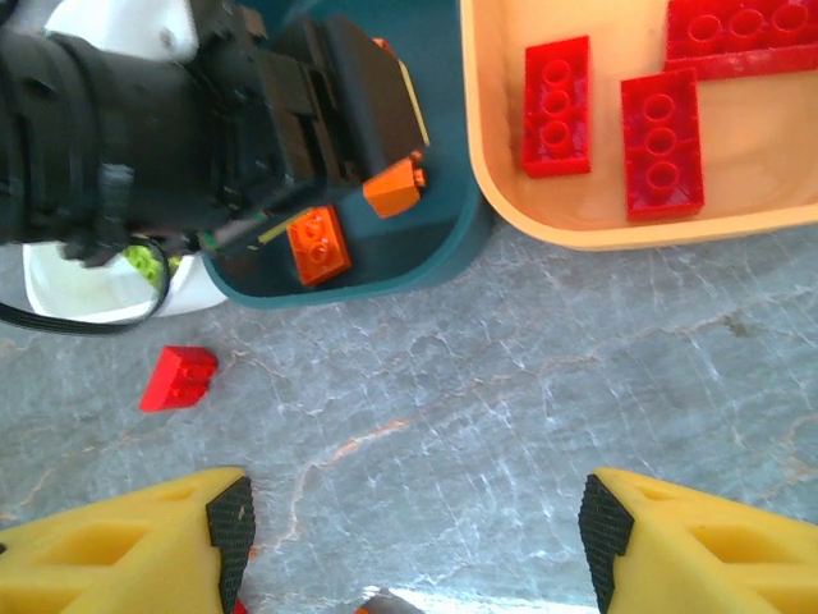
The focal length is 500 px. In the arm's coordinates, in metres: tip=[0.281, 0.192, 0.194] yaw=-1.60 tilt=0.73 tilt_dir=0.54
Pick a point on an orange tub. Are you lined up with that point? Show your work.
Orange tub: at (759, 120)
Spot straight below the gripper: (567, 417)
Offset right in the picture ~ 0.093 m
Offset up in the picture ~ 0.137 m
Picture right, in the arm's axes = (cos(yaw), sin(yaw)) = (cos(-1.60), sin(-1.60)) = (-0.029, -1.000)
Picture up, in the arm's axes = (-sin(yaw), cos(yaw)) = (1.000, -0.029)
Move = offset right * picture right + offset up * picture up = 0.093 * (-0.029, -1.000) + 0.137 * (1.000, -0.029) = (0.134, -0.097) m
Goal = tip + move = (0.281, 0.192) + (0.134, -0.097) = (0.415, 0.095) m
Length of the move = sqrt(0.134**2 + (-0.097)**2) = 0.165 m
Lined up (within 0.02 m)? 0.165 >= 0.02, so no
